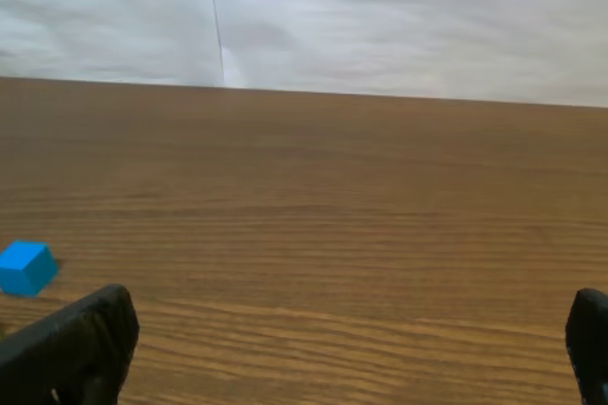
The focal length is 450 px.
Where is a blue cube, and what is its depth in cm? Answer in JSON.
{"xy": [22, 268], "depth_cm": 30.8}
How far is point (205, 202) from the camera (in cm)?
41.8
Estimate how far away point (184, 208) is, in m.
0.41
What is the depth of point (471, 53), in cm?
59.0
